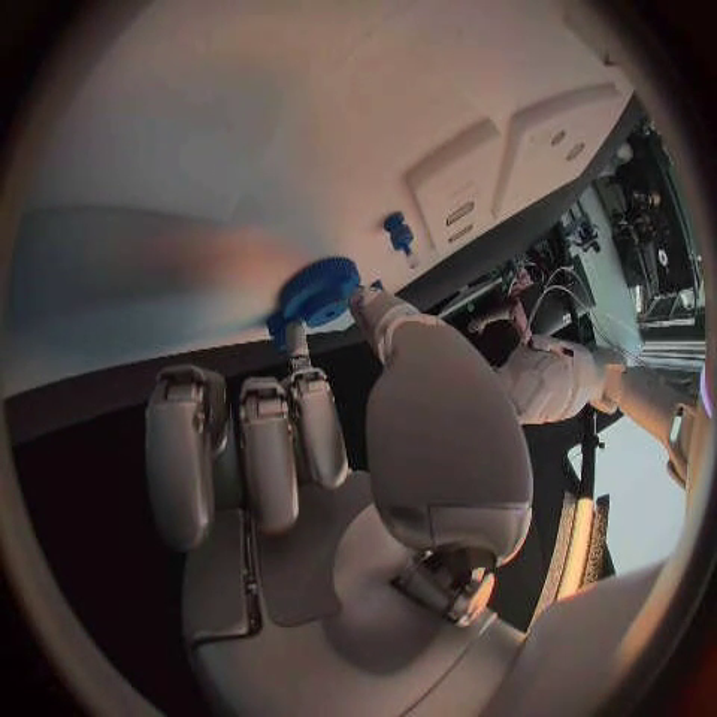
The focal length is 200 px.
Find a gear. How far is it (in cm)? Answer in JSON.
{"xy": [315, 289], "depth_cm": 12.5}
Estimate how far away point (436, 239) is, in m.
0.150
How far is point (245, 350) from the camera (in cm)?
20.3
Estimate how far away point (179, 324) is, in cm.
9.4
